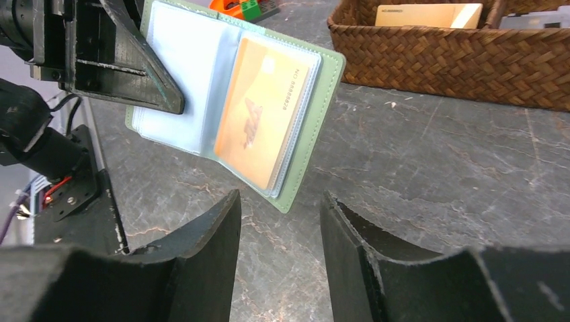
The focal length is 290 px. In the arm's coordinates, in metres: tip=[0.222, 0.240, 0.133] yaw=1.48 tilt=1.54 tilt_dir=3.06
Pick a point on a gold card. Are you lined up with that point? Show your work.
Gold card: pixel (269, 73)
Going straight down, the gripper lands at: (328, 266)
Gap right in the image ≈ 0.001 m
Gap up in the image ≈ 0.069 m
Image right, in the arm's axes = (cos(yaw), sin(yaw)) = (cos(1.48), sin(1.48)) = (0.091, 0.996)
Image up, in the arm's axes = (-sin(yaw), cos(yaw)) = (-0.996, 0.091)
Move = gap right × image right + gap up × image up = 0.001 × (0.091, 0.996) + 0.069 × (-0.996, 0.091) = (-0.069, 0.007) m
New position = tip + move = (0.222, 0.240) + (-0.069, 0.007) = (0.153, 0.247) m
Distance to move = √((-0.069)² + 0.007²) = 0.069 m
Lined up (within 0.02 m)? 0.069 ≥ 0.02, so no
